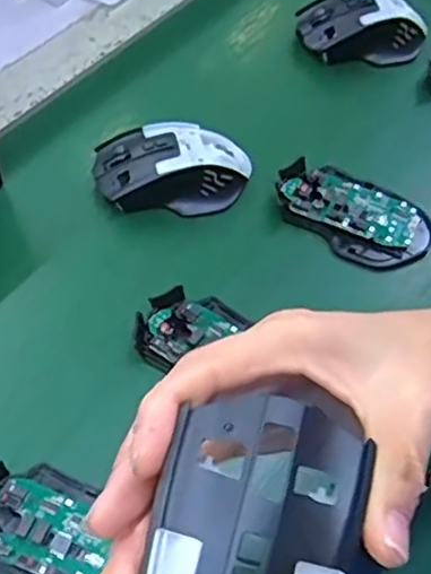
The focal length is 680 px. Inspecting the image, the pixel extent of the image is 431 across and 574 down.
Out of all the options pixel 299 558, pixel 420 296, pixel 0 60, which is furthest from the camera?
pixel 0 60

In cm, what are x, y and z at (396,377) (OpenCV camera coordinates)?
(5.9, 3.1, 22.6)

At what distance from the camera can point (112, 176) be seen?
0.501m

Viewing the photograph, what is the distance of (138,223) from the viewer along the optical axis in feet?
1.654

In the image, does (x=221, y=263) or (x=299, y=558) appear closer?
(x=299, y=558)

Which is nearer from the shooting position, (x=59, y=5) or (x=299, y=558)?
(x=299, y=558)

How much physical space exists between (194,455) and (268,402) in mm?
27

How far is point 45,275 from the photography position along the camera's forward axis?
0.484 m

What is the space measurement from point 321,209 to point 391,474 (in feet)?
1.076

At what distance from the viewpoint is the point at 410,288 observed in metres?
0.490

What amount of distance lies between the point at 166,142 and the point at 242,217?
0.076 metres

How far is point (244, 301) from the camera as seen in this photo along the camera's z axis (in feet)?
1.639

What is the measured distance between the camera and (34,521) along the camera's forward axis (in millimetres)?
356

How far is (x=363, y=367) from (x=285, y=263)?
0.279 m

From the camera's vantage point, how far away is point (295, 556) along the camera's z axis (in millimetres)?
180

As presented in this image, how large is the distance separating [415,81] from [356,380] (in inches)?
18.10

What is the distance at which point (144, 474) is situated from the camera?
0.600 ft

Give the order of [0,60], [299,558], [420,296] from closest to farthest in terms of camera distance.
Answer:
[299,558], [420,296], [0,60]

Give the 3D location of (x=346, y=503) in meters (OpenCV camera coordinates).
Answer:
(0.037, 0.062, 0.189)

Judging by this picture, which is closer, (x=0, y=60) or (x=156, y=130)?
(x=156, y=130)

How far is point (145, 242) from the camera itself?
504mm

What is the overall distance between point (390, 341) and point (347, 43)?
432mm

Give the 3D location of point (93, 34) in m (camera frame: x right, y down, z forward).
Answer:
(-0.109, -0.217, 0.626)
